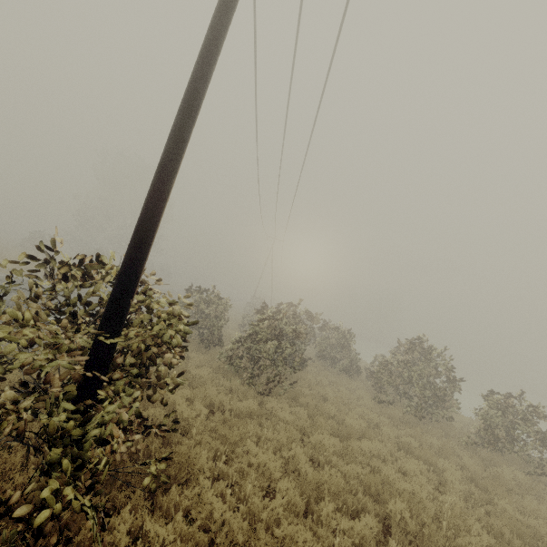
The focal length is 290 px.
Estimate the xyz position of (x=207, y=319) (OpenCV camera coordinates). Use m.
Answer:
(-3.29, 2.34, 14.34)

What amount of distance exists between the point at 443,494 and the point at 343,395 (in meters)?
5.21

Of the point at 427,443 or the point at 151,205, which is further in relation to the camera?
the point at 427,443

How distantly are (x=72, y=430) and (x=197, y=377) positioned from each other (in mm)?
7274

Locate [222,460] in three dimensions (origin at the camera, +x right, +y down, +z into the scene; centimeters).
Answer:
(-101, 374, 569)

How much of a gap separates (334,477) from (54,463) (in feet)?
16.6

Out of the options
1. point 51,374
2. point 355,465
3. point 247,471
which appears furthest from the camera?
point 355,465

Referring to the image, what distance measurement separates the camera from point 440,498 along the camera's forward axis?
6453 millimetres

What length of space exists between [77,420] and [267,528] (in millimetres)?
3509

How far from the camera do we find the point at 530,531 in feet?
21.5

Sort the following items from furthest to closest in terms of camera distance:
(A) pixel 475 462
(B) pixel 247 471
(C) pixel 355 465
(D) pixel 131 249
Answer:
1. (A) pixel 475 462
2. (C) pixel 355 465
3. (B) pixel 247 471
4. (D) pixel 131 249

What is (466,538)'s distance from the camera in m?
5.42

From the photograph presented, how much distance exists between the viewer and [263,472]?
546cm

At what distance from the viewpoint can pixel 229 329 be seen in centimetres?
2018

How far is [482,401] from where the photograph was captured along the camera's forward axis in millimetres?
29930

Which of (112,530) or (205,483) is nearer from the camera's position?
(112,530)

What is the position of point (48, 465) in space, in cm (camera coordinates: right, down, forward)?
(-218, 187, 275)

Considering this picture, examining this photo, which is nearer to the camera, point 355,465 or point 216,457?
point 216,457

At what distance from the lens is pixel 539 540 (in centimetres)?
644

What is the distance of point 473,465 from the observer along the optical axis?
8772 millimetres

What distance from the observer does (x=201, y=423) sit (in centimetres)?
684

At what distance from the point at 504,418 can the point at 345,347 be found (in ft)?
24.6
